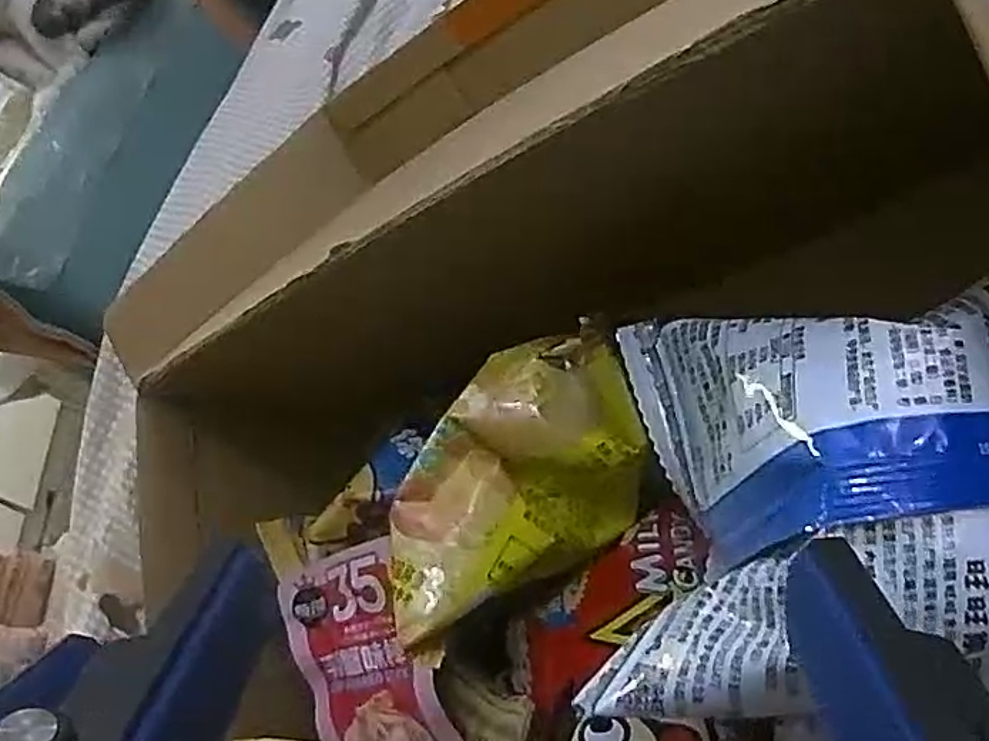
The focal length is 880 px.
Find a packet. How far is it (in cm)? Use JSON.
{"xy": [525, 480], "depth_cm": 20.8}
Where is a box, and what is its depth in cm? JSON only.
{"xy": [817, 133], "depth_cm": 18.7}
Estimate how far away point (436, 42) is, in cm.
37.2
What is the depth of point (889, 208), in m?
0.22
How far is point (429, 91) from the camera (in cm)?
38.6
